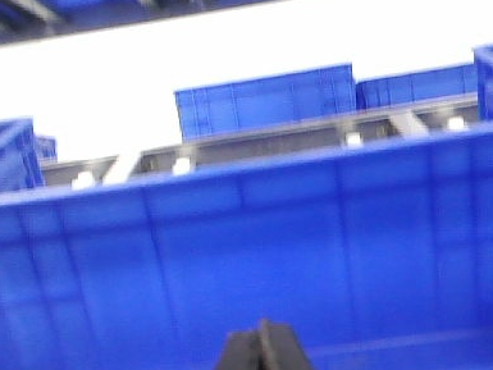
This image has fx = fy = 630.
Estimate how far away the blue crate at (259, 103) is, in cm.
136.0
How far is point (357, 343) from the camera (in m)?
0.474
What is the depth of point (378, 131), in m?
1.031
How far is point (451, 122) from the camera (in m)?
1.015
